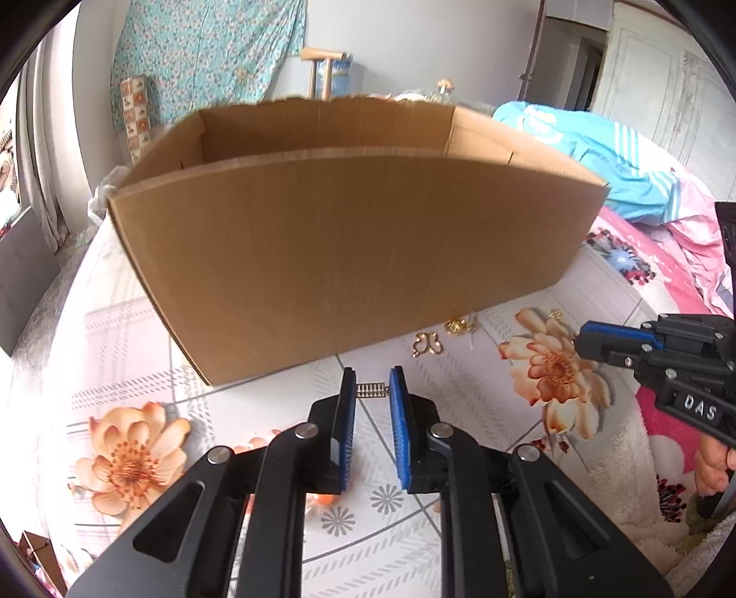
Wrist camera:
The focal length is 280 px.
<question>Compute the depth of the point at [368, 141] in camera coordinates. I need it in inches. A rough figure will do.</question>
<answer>11 in or so.</answer>
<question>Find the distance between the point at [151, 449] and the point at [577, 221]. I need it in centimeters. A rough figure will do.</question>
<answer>I'd say 31 cm.</answer>
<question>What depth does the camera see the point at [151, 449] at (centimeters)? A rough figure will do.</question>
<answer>Roughly 11 cm from the viewpoint.</answer>
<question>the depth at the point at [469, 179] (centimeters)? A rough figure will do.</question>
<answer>Close to 10 cm.</answer>
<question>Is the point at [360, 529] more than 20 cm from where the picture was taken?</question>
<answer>No</answer>
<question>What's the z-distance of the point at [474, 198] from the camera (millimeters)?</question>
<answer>Its depth is about 107 mm.</answer>
